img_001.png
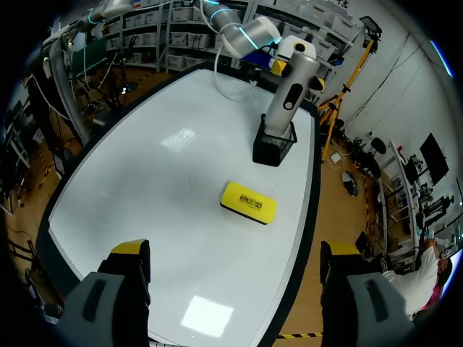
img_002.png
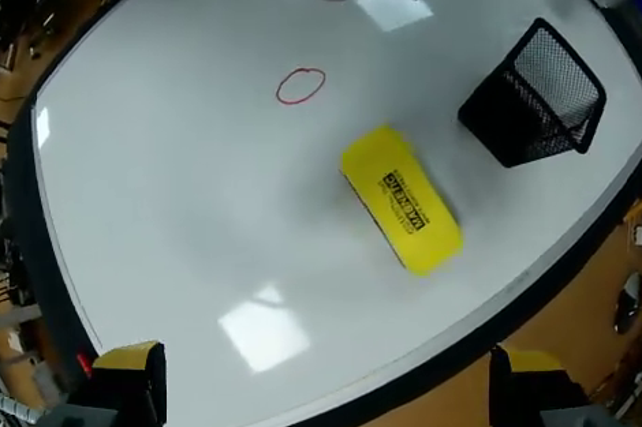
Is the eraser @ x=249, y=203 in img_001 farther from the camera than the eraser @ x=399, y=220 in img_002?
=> yes
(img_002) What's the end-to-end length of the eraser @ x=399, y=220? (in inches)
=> 4
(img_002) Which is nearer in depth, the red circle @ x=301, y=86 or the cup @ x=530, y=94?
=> cup
